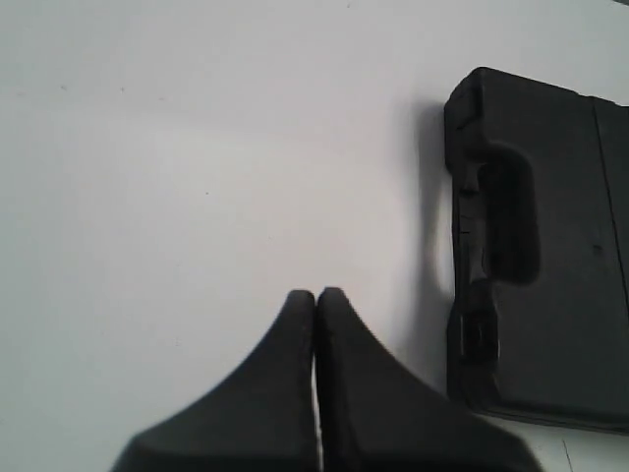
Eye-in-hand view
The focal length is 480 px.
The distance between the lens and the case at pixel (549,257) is 0.347 meters.
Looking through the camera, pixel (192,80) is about 0.407 meters away.
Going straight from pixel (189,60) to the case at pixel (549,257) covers 0.324 meters.
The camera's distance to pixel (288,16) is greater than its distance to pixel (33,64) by 0.080 meters.
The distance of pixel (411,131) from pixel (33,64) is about 0.314 meters.
